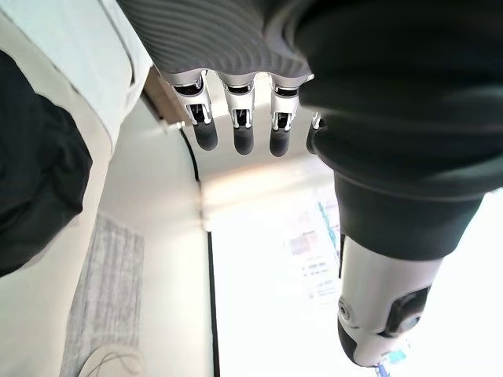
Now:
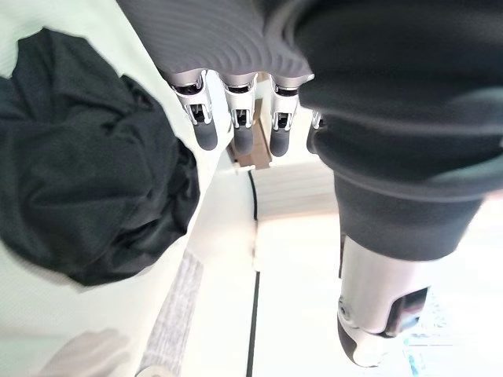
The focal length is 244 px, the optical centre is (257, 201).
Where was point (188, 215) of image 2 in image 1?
[79, 189]
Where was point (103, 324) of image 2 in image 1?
out of view
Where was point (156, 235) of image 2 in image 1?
[34, 219]
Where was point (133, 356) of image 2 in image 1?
[49, 349]
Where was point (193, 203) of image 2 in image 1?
[82, 174]
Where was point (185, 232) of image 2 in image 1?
[80, 210]
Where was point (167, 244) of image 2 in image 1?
[56, 227]
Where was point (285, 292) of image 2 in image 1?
[237, 245]
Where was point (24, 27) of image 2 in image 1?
out of view
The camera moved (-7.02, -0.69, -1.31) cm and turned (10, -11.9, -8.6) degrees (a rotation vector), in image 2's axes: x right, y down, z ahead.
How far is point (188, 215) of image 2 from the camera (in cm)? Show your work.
Match in image 1: (79, 189)
Lens distortion: small
Corrected for the turn = (79, 189) rotated by (-10, 11.9, 8.6) degrees = (148, 211)
Disparity in x = 148 − 188 = -40 px
Pixels from centre = 148 − 257 = -109 px
Depth = (focal length × move right − pixels from centre × move ahead) ÷ disparity = (244 × (-7.02) − (-109) × (-1.31)) ÷ (-40) = (-1712.88 − 142.79) ÷ (-40) = -1855.67 ÷ (-40) = 46.4 cm
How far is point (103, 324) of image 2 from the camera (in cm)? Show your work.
Match in image 1: out of view, so can't triangulate
Estimated depth ≈ 34.2 cm
